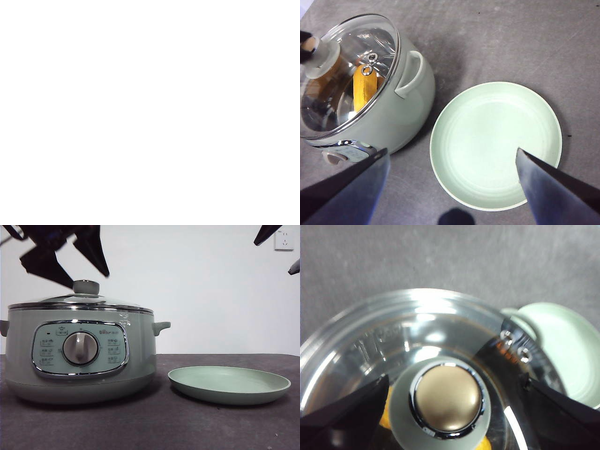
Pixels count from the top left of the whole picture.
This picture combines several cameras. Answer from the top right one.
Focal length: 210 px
Is it pixel [456, 21] or the corn located at [364, 85] that's closer to the camera? Use a full sentence.
Comparing how far pixel [456, 21] and the corn located at [364, 85] are from the camera, the nearer is the corn located at [364, 85].
Does the camera see pixel [384, 39] from a shorter distance than pixel [384, 105]? Reply YES or NO.
NO.
What is the distance between the camera and pixel [443, 210]? Tell me briefly.
From the lens, pixel [443, 210] is about 13.2 inches away.
What's the spatial distance between pixel [466, 90] and the corn located at [364, 85]? Use a full sentence.
Measured point to point, pixel [466, 90] and the corn located at [364, 85] are 7.1 inches apart.
Are the camera and pixel [466, 90] separated by more than 30 inches? Reply YES or NO.
NO.
